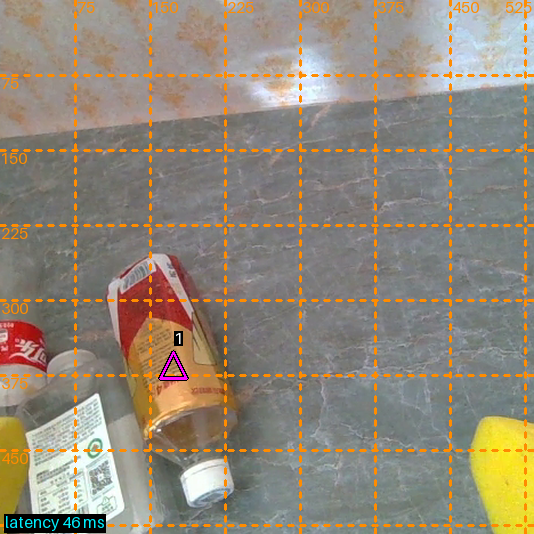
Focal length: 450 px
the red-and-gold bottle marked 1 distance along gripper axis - 16.7 centimetres.
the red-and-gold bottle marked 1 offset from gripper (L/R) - 4.9 centimetres left.
